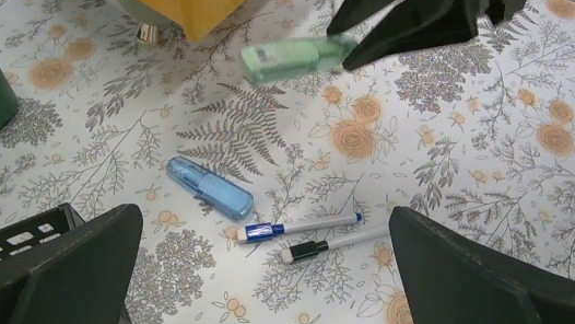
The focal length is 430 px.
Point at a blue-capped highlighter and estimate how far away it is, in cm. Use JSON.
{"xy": [232, 200], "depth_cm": 37.0}
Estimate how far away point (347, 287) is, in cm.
35.9
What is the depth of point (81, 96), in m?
0.424
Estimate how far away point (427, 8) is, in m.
0.195
